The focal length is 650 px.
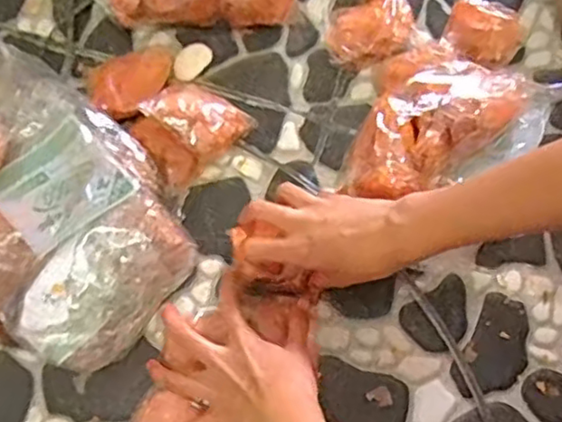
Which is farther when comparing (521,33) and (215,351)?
(521,33)

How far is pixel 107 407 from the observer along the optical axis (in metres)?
0.518

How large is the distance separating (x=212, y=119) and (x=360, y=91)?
0.435 feet

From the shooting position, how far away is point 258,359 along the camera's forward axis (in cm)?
45.2

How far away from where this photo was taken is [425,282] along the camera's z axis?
1.735ft

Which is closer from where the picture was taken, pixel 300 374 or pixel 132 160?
pixel 300 374

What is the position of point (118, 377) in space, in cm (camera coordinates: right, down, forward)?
(-13.1, 13.6, 52.5)

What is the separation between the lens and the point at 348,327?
0.525 meters

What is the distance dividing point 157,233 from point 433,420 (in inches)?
10.33

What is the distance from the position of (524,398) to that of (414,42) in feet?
1.026

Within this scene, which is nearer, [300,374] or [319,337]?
[300,374]

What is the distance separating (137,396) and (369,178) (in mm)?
253

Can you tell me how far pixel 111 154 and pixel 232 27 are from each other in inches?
6.48

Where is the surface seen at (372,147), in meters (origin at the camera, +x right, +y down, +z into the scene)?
(0.072, -0.048, 0.510)

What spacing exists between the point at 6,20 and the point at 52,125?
0.141 meters

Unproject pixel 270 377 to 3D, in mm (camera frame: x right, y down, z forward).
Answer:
(-7, 114, 435)

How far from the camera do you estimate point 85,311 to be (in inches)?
19.60

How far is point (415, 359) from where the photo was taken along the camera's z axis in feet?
1.677

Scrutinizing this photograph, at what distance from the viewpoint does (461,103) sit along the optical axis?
502 mm

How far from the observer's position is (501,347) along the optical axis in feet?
1.668

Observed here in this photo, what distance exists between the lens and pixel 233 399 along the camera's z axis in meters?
0.451
